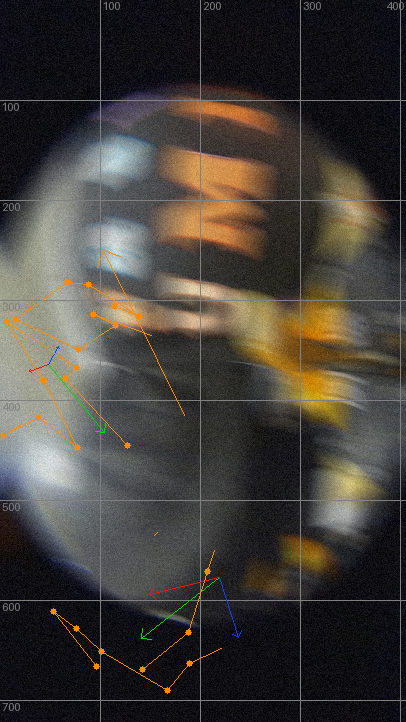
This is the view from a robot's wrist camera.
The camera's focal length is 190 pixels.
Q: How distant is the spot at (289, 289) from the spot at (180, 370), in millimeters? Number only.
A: 723
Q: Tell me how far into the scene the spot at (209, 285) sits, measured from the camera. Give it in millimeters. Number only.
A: 637
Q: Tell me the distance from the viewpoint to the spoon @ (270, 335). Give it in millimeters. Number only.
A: 78
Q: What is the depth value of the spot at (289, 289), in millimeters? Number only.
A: 625
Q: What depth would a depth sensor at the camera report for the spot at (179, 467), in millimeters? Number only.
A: 734
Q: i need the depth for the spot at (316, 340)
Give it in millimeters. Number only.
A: 93
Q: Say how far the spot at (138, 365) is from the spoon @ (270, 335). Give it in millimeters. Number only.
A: 1012
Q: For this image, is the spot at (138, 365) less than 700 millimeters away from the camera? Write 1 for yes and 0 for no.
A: 0
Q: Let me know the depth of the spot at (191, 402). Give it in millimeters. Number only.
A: 928
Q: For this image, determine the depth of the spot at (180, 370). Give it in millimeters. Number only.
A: 958
